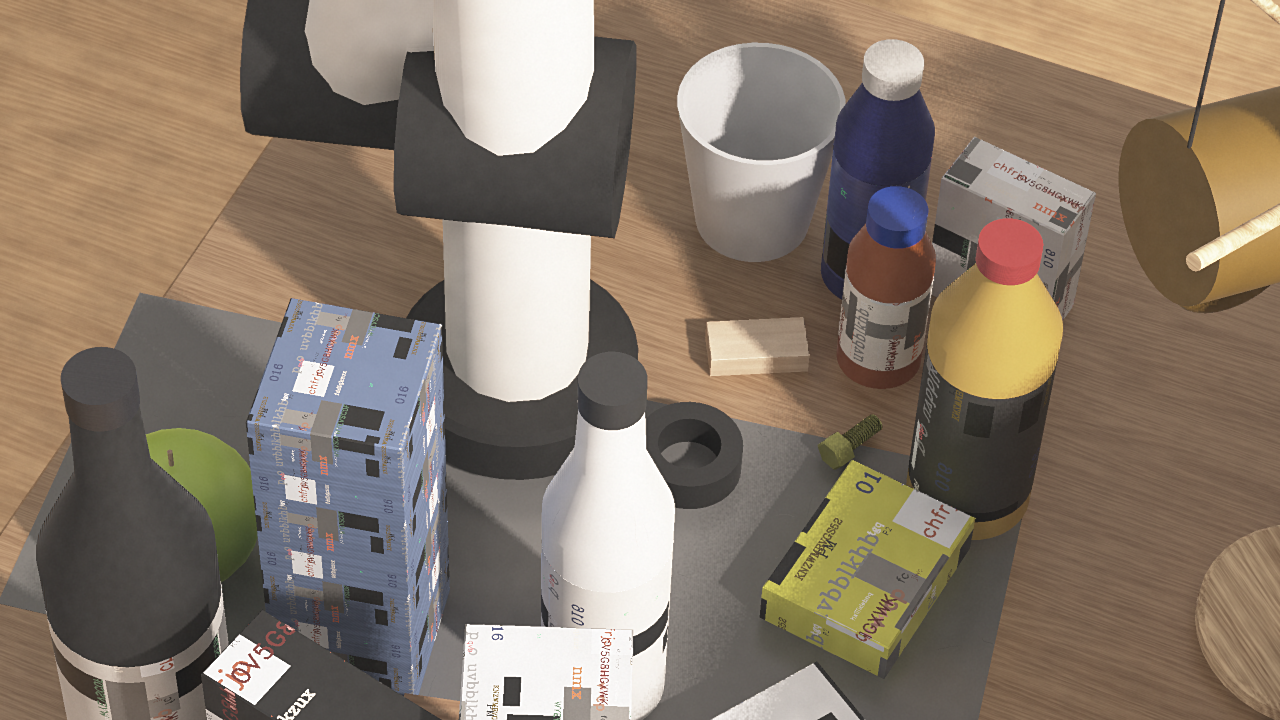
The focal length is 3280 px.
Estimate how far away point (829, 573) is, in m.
1.592
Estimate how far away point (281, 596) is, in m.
1.514
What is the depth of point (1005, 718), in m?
1.574
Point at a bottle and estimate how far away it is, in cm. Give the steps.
Location: (126, 562)
Endpoints: (36, 547), (212, 525)
Size in the image = sqrt((212 - 36)**2 + (547 - 525)**2) = 177 px
Physical size ~ 7.4 cm
Depth = focal length * physical size / size in the image = 3280 * 7.4 / 177 = 137.1 cm
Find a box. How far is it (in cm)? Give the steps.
Location: (867, 568)
Endpoints: (805, 527), (930, 608)
Size in the image = sqrt((930 - 805)**2 + (608 - 527)**2) = 149 px
Physical size ~ 7.3 cm
Depth = focal length * physical size / size in the image = 3280 * 7.3 / 149 = 160.7 cm
